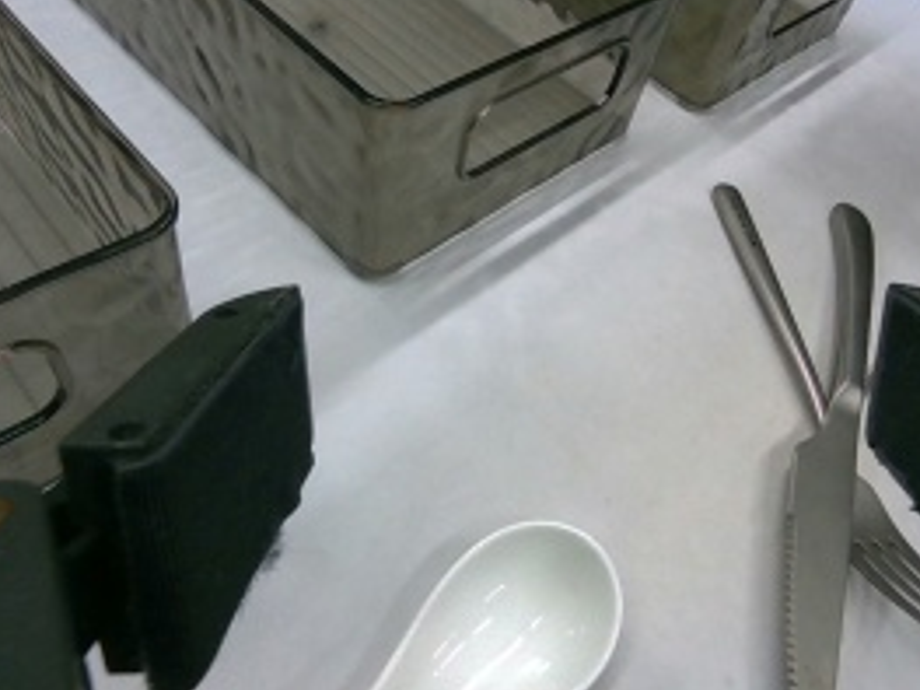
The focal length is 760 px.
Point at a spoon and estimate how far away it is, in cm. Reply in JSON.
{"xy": [512, 632], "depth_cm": 19.6}
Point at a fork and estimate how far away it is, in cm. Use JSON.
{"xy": [890, 562], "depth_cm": 23.0}
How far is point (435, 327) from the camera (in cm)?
25.2
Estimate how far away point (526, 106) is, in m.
0.335
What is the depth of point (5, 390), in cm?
20.5
